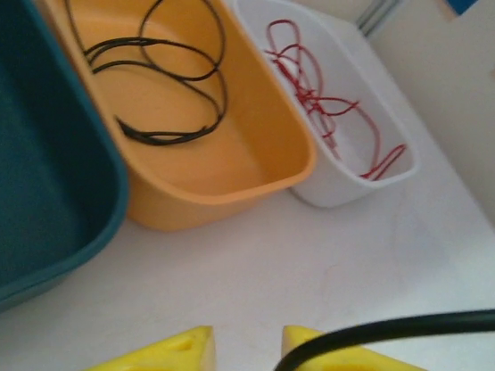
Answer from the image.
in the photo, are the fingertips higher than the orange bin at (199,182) No.
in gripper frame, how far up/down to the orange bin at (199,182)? Move the gripper 2.9 cm down.
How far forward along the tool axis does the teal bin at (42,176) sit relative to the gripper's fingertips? About 13.8 cm, forward only.
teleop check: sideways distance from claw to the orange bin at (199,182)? About 3.8 cm left.
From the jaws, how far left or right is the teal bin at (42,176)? Just about 12.9 cm left.
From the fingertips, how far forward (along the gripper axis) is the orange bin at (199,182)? 19.9 cm more.
